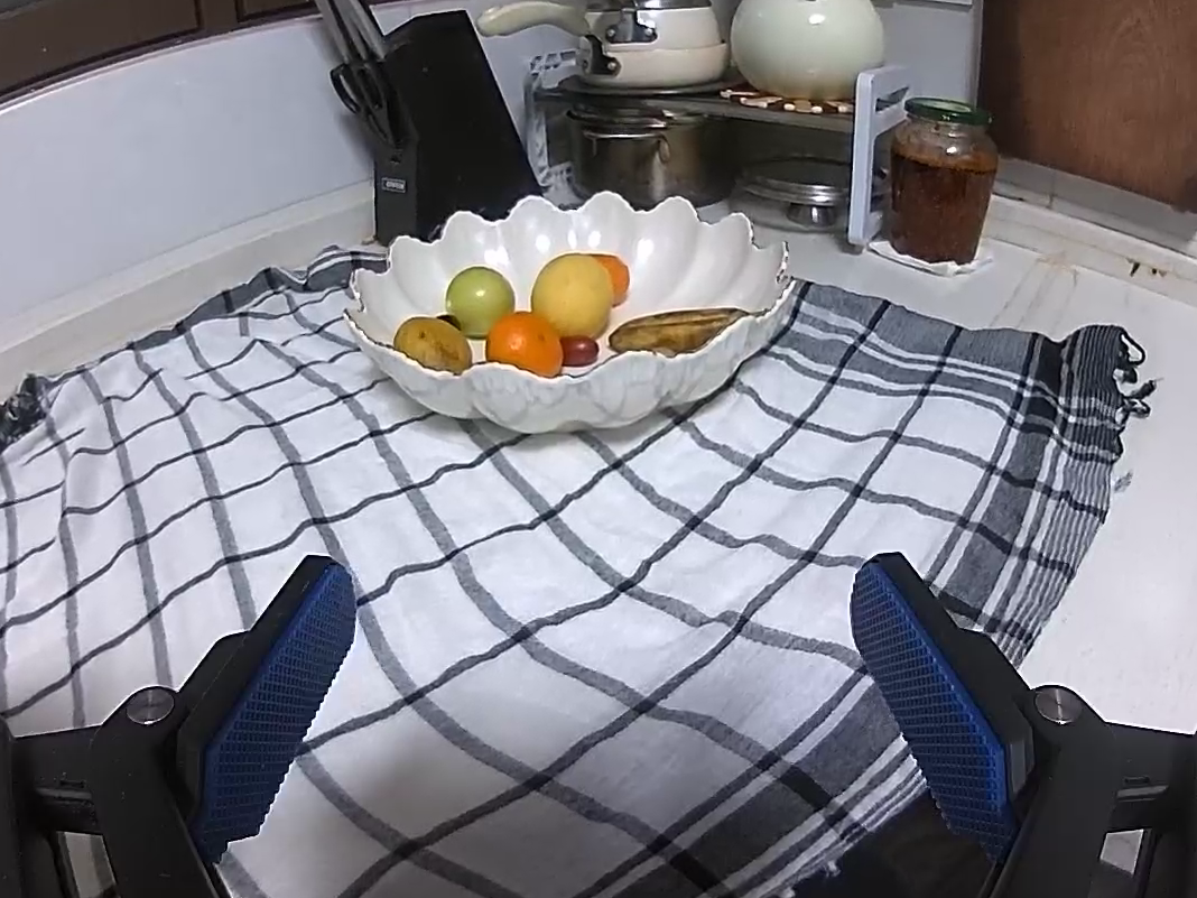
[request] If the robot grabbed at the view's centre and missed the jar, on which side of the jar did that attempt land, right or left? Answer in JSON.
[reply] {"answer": "left"}
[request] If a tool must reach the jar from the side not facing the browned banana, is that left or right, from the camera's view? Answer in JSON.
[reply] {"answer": "right"}
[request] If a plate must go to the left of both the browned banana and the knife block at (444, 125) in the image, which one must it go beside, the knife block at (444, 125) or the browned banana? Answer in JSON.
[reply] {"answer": "the knife block"}
